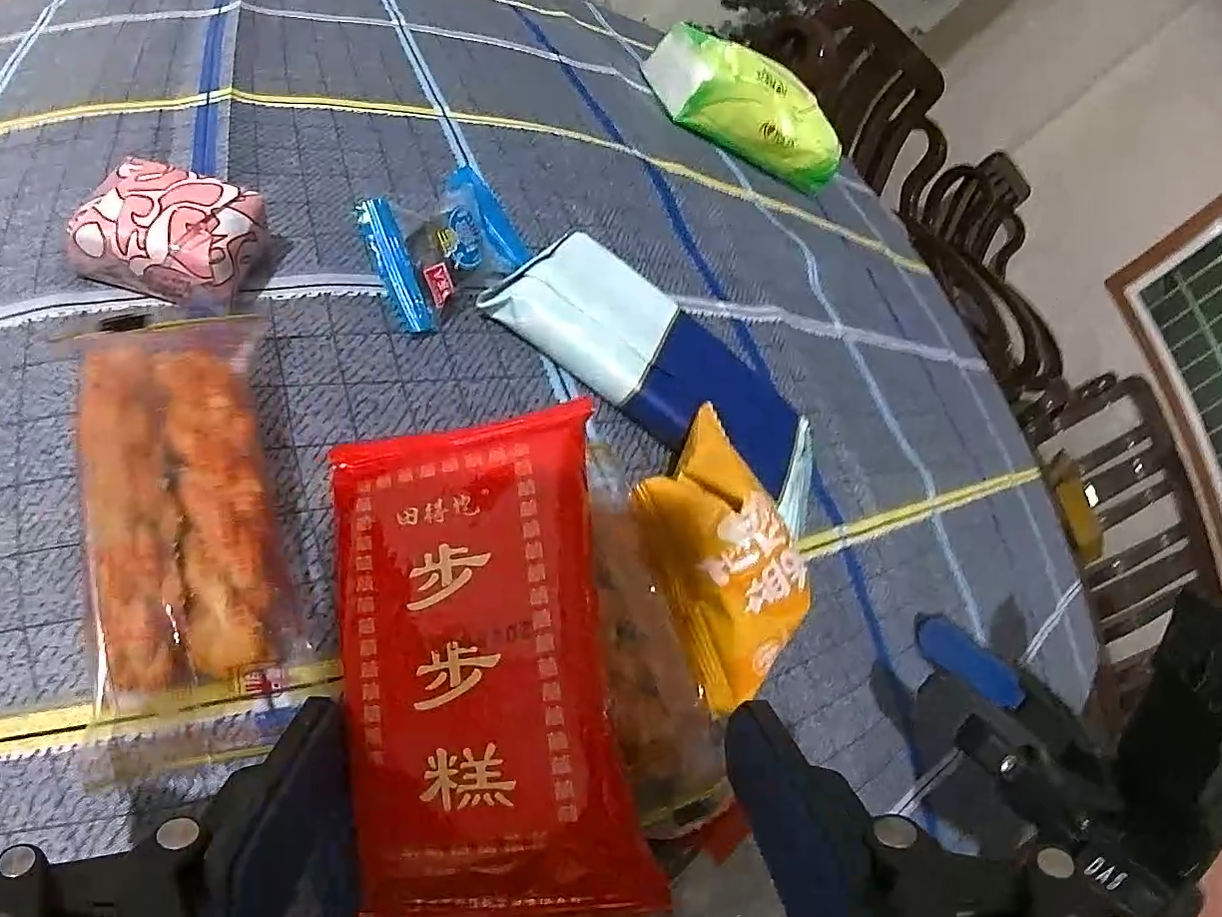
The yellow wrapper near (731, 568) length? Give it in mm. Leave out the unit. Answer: 64
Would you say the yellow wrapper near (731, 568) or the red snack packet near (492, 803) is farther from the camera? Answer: yellow wrapper
